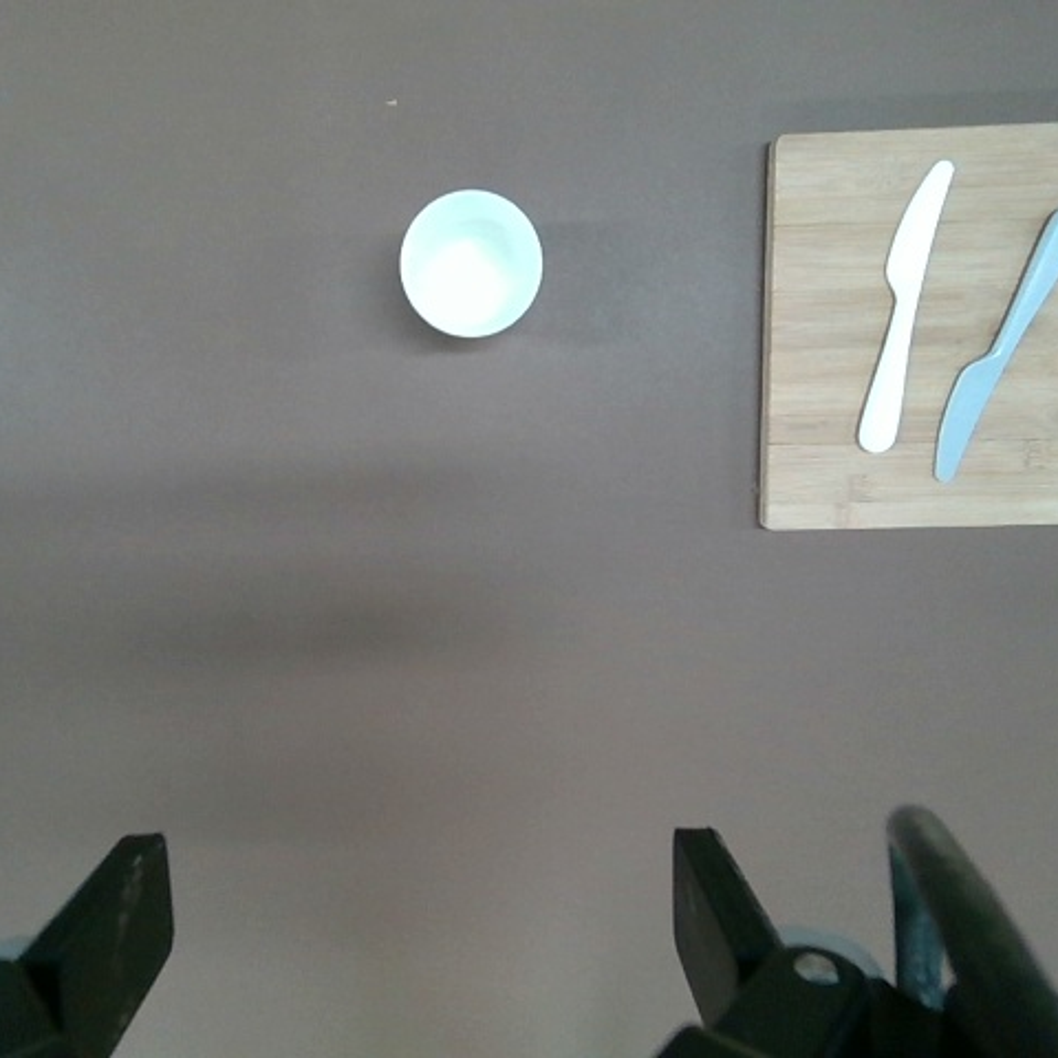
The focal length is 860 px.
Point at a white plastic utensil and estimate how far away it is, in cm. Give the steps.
Pixel: (904, 270)
Edges: (870, 449), (931, 167)
Span in the image = √((931 - 870)² + (449 - 167)²) = 289 px
Physical span ≈ 17.0 cm
Distance = focal length × physical span / span in the image = 860 × 17.0 / 289 = 50.6 cm
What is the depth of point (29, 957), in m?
0.116
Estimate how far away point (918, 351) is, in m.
0.523
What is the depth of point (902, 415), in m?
0.531
